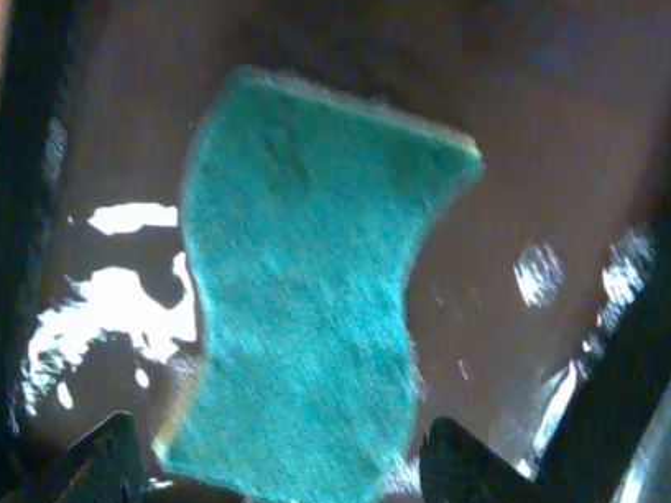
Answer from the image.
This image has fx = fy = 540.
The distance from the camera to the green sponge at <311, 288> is 165 millimetres.
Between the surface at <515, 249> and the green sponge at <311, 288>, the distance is 65 millimetres.
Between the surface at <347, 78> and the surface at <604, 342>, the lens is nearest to the surface at <347, 78>.
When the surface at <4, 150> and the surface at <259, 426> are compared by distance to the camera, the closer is the surface at <4, 150>.
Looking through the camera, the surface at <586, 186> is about 171 millimetres away.
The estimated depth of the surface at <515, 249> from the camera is 173 millimetres.
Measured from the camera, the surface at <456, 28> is 156 millimetres away.
